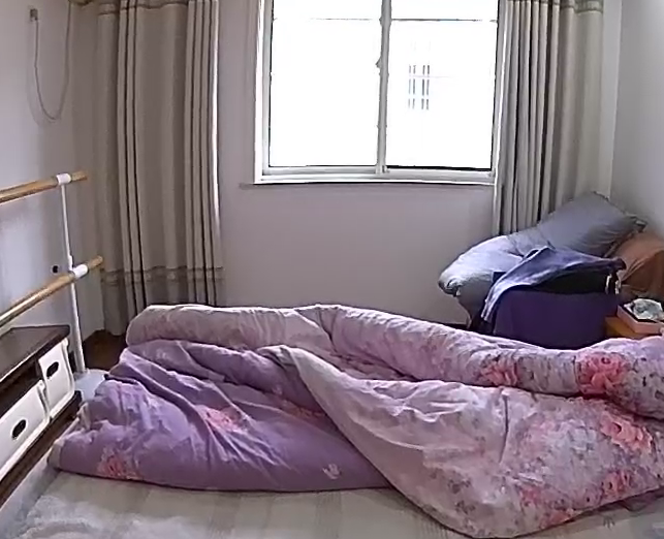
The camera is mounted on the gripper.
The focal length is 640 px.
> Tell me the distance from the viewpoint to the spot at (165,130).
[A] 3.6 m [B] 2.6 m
[A] 3.6 m
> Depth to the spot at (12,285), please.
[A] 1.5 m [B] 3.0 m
[B] 3.0 m
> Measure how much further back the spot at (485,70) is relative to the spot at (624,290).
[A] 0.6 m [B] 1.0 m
[B] 1.0 m
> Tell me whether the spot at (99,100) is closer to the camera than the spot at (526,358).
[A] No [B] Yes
[A] No
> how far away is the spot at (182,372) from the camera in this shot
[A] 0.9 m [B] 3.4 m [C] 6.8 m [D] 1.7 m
[D] 1.7 m
